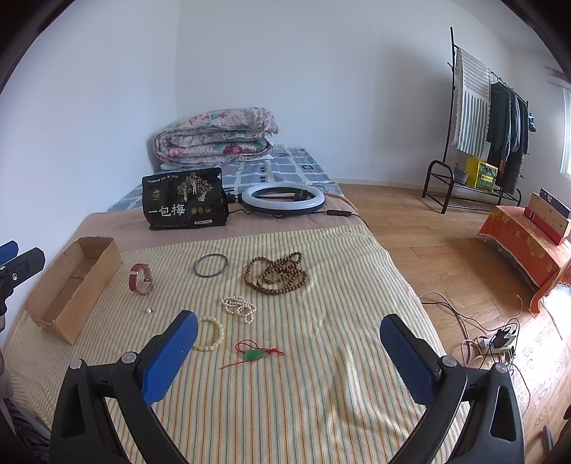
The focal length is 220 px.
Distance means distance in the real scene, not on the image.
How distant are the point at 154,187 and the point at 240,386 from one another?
20.32 inches

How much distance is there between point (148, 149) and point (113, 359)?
1254 millimetres

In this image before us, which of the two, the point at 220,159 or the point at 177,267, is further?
the point at 220,159

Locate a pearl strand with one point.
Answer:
(239, 307)

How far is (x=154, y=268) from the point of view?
0.403 meters

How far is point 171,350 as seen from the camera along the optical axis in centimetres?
7.4

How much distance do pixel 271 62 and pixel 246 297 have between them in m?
1.687

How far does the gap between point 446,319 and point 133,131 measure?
1.710 meters

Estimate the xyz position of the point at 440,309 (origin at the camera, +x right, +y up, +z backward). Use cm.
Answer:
(60.9, -24.3, -68.8)

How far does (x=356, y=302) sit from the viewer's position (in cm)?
34.4

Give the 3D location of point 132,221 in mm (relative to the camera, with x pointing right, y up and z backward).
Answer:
(-494, 85, -577)

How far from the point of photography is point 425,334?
28.2cm

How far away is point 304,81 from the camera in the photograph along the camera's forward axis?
4.272 feet

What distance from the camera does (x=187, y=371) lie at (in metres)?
0.235

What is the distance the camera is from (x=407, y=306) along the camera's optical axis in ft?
1.084

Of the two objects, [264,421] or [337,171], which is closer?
[264,421]

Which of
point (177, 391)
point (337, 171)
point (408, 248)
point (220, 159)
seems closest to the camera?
point (177, 391)

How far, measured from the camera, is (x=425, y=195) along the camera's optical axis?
5.620 feet
